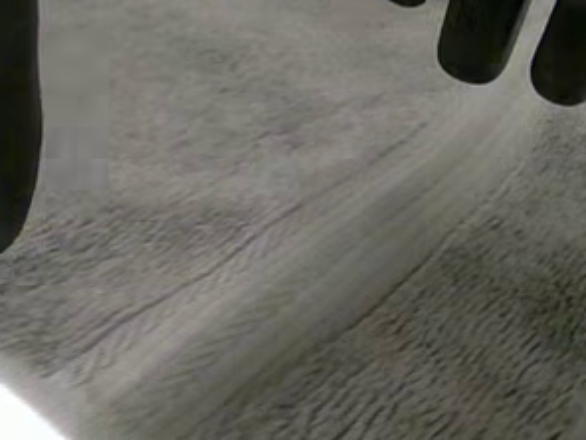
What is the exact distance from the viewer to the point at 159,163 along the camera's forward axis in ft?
0.816

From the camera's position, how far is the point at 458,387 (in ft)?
0.610

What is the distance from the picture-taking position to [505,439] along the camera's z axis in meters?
0.179

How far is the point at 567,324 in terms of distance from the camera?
0.211m

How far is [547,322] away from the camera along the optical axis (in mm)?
210

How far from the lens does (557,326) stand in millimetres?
210

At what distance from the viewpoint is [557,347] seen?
7.99 inches
